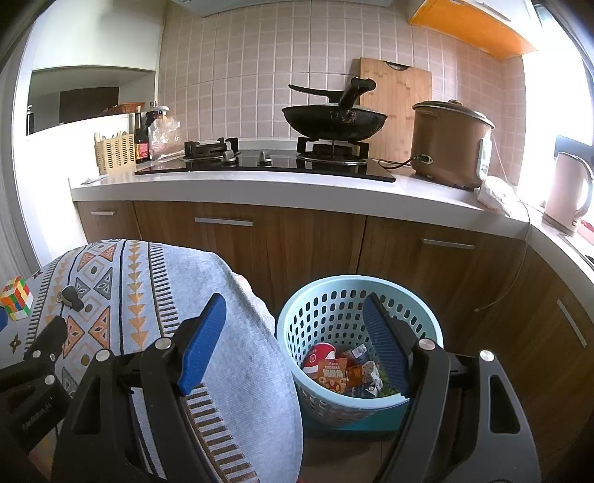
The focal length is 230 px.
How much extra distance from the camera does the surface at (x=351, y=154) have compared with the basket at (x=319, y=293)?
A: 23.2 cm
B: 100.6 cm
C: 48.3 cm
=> A: 23.2 cm
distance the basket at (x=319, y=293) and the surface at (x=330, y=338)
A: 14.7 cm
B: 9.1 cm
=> A: 14.7 cm
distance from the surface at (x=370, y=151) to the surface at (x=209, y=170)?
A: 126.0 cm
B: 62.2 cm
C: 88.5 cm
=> B: 62.2 cm
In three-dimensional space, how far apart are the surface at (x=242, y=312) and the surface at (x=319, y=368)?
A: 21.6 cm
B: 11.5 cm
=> A: 21.6 cm
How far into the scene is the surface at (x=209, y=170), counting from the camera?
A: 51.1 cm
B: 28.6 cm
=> A: 51.1 cm
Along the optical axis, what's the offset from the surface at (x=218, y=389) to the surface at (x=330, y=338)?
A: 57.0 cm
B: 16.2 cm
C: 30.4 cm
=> C: 30.4 cm
